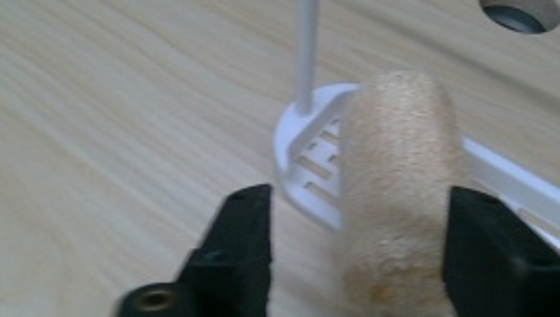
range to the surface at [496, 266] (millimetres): 73
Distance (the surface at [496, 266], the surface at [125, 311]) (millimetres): 58
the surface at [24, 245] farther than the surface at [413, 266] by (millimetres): 58
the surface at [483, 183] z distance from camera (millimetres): 194
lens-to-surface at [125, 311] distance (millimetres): 65
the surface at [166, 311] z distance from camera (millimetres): 65
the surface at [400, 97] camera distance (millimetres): 162
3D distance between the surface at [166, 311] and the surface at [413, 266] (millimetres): 85
